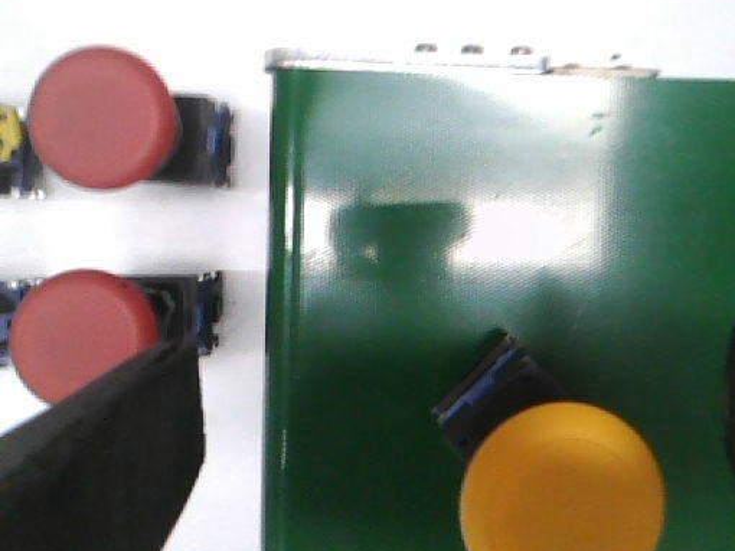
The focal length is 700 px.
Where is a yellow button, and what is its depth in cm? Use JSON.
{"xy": [562, 494], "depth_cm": 13.7}
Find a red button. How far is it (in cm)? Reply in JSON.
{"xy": [81, 322], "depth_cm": 18.9}
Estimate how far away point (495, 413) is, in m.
0.193
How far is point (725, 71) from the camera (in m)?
0.274
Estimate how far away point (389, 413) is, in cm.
19.9
